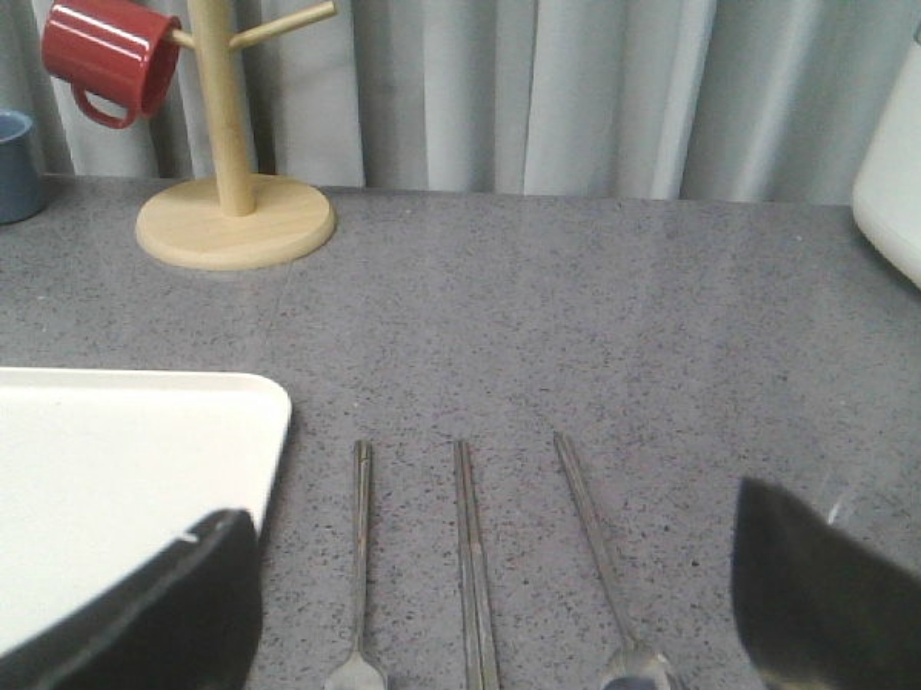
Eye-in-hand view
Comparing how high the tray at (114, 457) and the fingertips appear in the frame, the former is higher.
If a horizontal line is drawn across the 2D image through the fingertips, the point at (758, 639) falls below it.
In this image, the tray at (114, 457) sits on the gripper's left.
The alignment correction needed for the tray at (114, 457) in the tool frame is 0.20 m to the left and 0.12 m down.
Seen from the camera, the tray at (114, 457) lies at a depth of 0.39 m.
